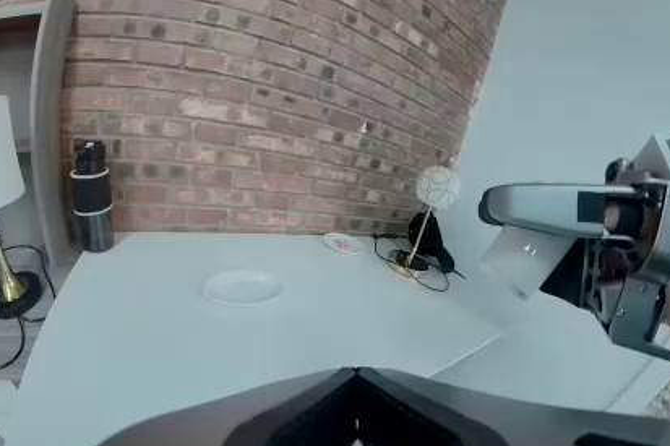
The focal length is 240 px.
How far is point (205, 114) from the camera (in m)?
0.519
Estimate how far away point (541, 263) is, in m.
0.149
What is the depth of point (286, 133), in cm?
65.4
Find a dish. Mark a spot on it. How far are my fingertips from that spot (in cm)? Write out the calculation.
Where the fingertips would meet: at (371, 365), depth ~ 11.0 cm
Dish: at (240, 287), depth ~ 50.7 cm
Ahead = object depth - fingertip depth = 50.7 - 11.0 = 39.7 cm
Right of the fingertips ~ -25.7 cm
Down from the fingertips ~ 2.4 cm
Total distance = sqrt(ahead**2 + right**2 + down**2) = sqrt(39.7**2 + (-25.7)**2 + 2.4**2) = 47.4 cm
